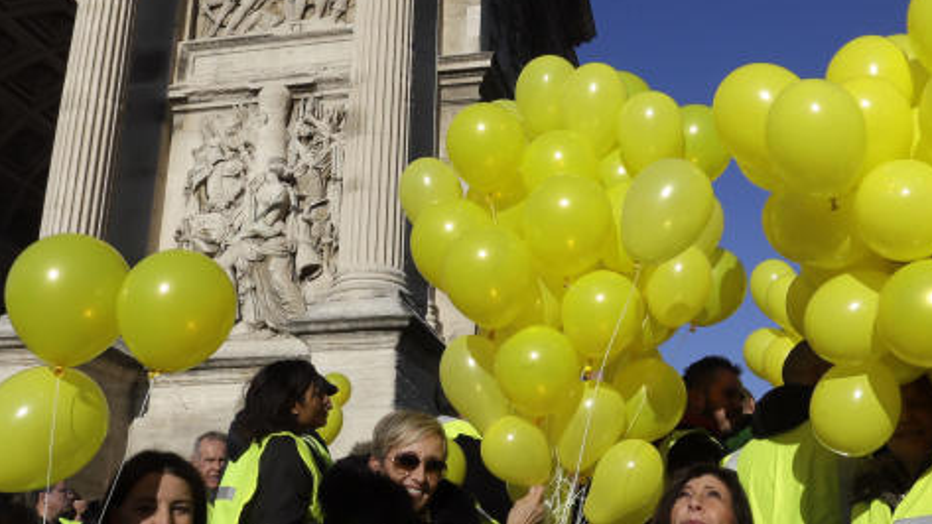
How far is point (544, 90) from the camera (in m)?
3.826
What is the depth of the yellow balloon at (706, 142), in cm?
355.3
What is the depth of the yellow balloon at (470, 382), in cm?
383.6
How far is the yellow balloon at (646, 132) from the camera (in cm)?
339.5
